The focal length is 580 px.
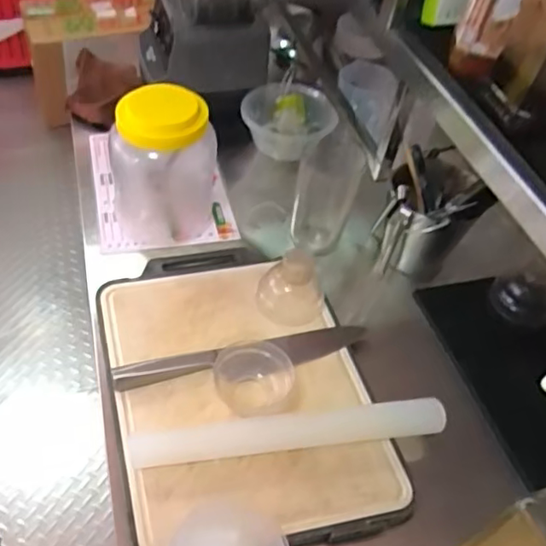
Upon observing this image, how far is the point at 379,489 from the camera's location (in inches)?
24.77

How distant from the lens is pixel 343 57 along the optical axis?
117.7 cm

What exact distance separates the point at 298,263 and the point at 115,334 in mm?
248

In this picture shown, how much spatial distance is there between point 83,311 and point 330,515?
4.070ft

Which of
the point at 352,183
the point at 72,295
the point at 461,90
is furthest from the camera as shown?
the point at 72,295

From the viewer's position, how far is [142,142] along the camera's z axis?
73.1cm

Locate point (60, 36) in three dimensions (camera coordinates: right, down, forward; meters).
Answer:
(-0.801, -0.887, 2.132)

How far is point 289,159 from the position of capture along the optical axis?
100.3cm

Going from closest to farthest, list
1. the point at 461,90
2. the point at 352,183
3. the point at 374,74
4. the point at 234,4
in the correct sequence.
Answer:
the point at 461,90 < the point at 352,183 < the point at 234,4 < the point at 374,74

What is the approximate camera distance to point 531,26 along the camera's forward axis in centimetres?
56.0

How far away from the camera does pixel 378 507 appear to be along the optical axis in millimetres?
617

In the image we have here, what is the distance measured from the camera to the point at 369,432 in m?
0.659

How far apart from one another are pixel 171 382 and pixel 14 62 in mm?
2157

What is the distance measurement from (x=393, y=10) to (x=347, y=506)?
22.63 inches

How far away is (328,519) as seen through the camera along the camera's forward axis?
0.605 m

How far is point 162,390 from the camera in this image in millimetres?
680

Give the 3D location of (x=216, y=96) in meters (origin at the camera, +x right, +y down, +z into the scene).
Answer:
(-0.104, -0.311, 1.041)

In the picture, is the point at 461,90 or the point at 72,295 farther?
the point at 72,295

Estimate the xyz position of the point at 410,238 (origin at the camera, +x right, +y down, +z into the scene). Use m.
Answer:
(0.180, -0.045, 0.814)

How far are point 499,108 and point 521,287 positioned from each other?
11.85 inches

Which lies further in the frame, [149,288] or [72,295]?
[72,295]

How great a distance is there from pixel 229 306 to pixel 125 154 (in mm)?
244

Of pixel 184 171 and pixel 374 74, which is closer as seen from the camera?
pixel 184 171
